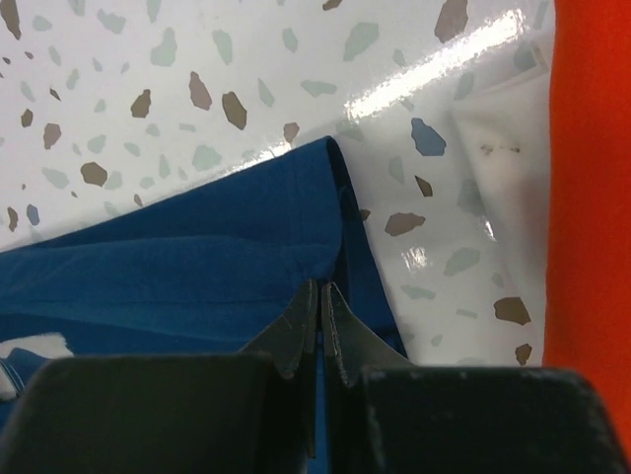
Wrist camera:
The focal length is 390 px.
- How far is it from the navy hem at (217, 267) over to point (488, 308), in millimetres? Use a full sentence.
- The estimated distance from point (488, 308) to the navy hem at (217, 267) is 149 mm.
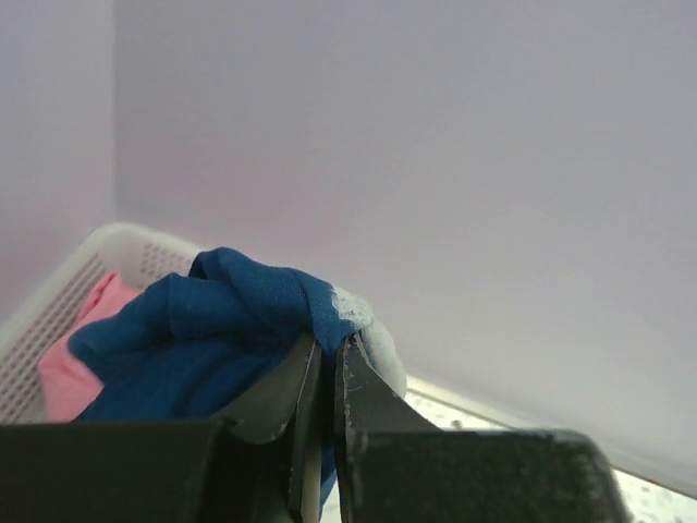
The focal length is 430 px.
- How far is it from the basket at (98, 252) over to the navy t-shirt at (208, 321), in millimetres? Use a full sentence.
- The estimated distance from the navy t-shirt at (208, 321) to the basket at (98, 252) is 404 mm.
